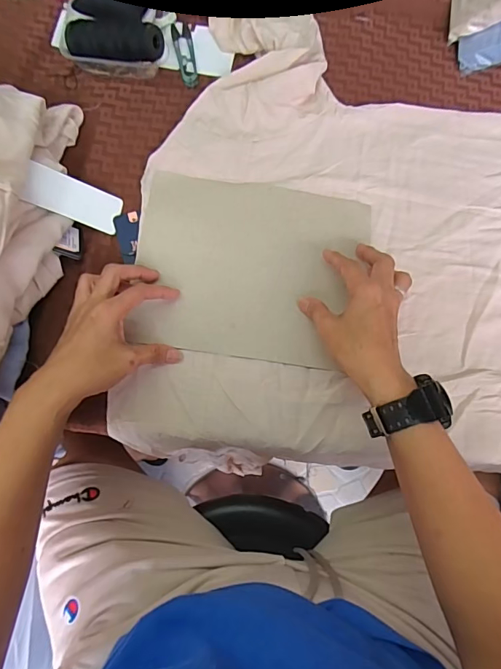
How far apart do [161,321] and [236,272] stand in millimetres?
96

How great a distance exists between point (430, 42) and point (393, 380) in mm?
483

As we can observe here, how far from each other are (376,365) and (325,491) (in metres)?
0.752

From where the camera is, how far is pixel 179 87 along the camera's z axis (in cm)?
53.3

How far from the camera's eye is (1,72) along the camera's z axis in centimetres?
50.9

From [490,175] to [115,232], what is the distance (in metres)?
0.445

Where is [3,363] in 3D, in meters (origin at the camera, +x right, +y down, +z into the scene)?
(-0.225, 0.026, 0.385)

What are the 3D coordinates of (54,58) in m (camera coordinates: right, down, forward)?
(-0.244, -0.344, 0.529)

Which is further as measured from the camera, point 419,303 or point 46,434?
point 419,303

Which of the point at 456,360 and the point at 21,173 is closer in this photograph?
the point at 21,173

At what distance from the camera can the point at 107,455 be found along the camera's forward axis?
57.0cm

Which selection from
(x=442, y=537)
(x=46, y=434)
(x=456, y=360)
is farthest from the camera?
(x=456, y=360)

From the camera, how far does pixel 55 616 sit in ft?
1.466

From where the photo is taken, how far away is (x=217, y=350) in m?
0.442

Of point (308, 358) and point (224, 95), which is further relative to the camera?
point (224, 95)

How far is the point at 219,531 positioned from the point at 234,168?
1.495ft

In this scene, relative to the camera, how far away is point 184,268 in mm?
461

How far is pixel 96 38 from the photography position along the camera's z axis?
489mm

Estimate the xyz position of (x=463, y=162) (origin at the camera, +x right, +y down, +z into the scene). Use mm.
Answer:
(255, -206, 508)

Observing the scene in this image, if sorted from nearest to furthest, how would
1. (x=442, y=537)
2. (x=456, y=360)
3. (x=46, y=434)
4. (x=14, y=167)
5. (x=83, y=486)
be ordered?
(x=442, y=537) → (x=46, y=434) → (x=14, y=167) → (x=456, y=360) → (x=83, y=486)

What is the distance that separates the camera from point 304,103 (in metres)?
0.514

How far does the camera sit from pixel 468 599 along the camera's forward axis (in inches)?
11.39

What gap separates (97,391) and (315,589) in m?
0.281
